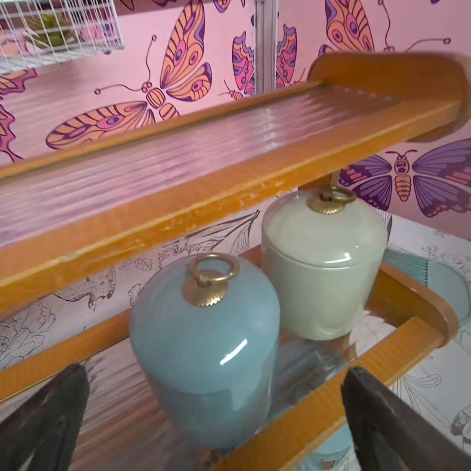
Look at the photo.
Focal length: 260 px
1. sideways move needed to align with the blue canister at pixel (207, 346), in mm?
left 4 mm
2. Looking down the gripper's axis, how far ahead of the tips is the pale green canister at pixel (322, 281), in mm?
63 mm
3. So if I just push forward from here, do I pass within 30 mm of the pale green canister at pixel (322, 281)?
nope
4. Along the tool's pointing axis, how far past the tip is the blue canister at pixel (207, 346), in mm?
18 mm
